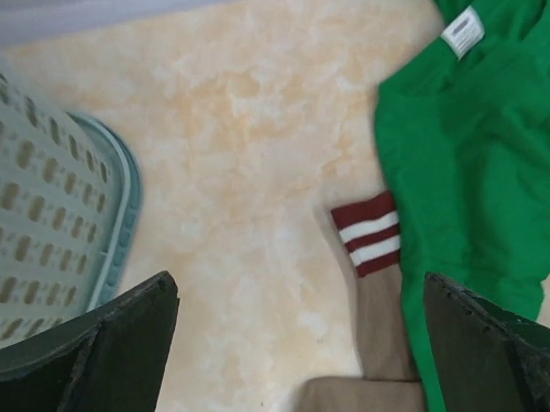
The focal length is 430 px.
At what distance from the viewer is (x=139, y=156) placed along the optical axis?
1.148 ft

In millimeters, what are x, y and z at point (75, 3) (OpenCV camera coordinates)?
(-163, -165, 367)

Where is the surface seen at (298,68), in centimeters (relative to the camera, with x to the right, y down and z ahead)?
(2.1, -11.9, 38.0)

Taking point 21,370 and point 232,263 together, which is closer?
point 21,370

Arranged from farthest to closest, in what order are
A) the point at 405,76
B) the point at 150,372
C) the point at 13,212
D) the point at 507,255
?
the point at 405,76, the point at 507,255, the point at 13,212, the point at 150,372

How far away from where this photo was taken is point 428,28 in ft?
1.315

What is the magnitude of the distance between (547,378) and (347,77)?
34.4 centimetres

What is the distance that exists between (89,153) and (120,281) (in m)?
0.099

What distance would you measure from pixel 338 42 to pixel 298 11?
45 millimetres

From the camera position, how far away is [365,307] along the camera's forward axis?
32.7cm

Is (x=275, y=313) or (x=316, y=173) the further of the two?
(x=316, y=173)

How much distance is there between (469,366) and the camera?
0.337 feet

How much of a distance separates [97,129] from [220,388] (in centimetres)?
21.5

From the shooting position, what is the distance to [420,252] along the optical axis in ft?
1.076

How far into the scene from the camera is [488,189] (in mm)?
337

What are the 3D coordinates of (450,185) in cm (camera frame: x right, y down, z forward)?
(14.9, -1.8, 35.7)

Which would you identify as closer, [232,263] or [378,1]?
[232,263]

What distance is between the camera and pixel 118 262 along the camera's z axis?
1.062ft

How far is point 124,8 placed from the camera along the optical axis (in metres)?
0.374

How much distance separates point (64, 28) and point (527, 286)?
425mm

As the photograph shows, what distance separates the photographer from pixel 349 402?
30.9 cm

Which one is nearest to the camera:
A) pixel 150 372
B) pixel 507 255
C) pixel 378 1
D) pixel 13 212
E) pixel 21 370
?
pixel 21 370

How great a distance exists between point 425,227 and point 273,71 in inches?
7.26
